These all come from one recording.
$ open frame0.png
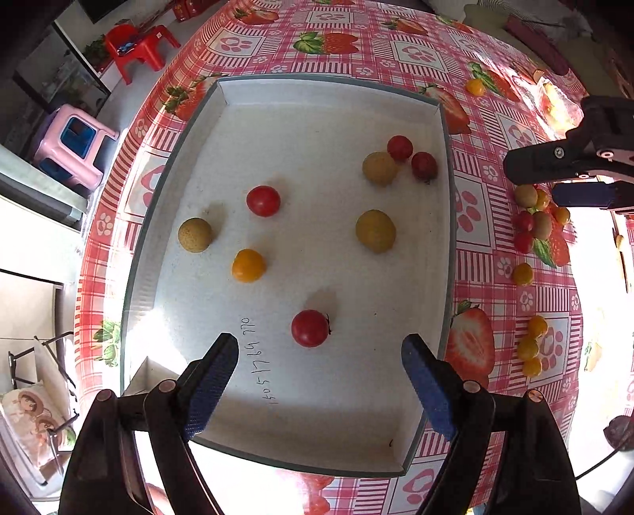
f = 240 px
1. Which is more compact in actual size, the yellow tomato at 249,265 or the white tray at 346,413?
yellow tomato
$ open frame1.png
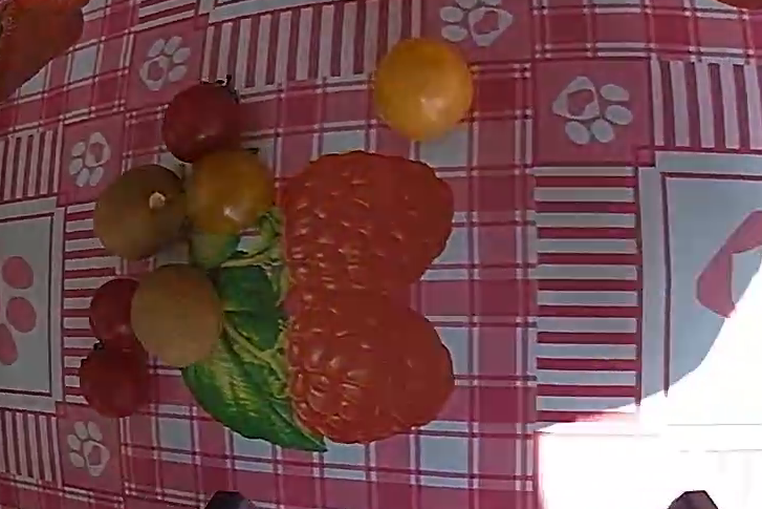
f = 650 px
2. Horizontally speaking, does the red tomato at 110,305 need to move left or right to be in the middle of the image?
right
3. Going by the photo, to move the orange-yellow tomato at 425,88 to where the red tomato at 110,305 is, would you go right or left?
left
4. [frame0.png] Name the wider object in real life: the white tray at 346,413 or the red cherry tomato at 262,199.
white tray
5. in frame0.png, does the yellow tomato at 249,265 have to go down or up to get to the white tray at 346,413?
down
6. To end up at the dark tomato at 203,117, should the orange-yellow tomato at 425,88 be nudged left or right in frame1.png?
left
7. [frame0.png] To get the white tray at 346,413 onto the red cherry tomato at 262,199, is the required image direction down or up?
up
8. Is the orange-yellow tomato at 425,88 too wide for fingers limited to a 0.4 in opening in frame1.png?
Yep.
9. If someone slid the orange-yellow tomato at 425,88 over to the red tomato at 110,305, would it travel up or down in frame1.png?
down
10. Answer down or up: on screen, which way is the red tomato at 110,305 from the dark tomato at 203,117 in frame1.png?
down
